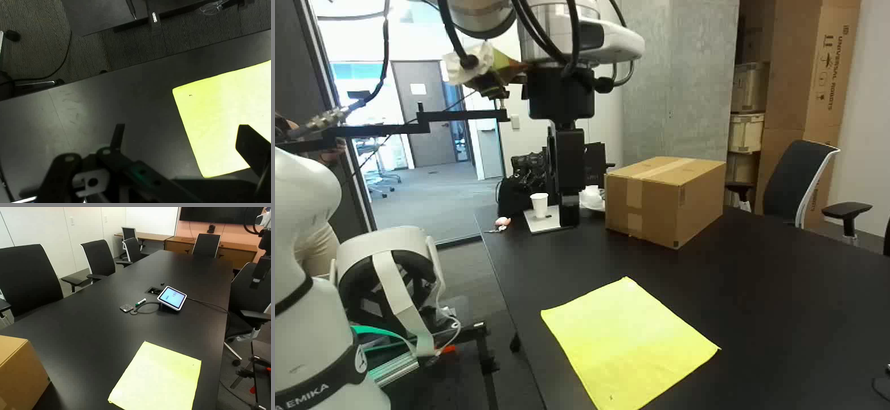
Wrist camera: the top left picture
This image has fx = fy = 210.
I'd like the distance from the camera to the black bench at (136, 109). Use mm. 621 millimetres
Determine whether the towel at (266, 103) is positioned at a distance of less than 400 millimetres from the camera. nope
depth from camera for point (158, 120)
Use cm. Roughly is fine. 63 centimetres
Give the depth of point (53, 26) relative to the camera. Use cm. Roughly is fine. 135 centimetres
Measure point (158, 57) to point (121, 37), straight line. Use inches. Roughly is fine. 11 inches
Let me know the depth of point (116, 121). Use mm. 638 millimetres
